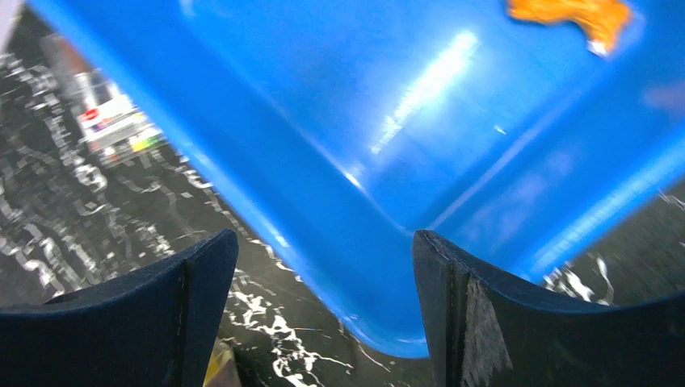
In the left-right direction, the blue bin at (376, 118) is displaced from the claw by 4 cm right.
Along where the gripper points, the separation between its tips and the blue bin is 17 cm.
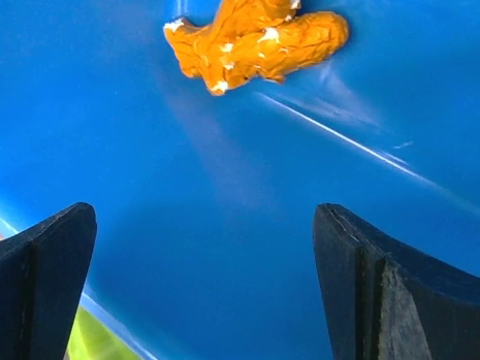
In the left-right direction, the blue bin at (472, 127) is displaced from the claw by 10 cm right.
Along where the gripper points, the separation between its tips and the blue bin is 4 cm.
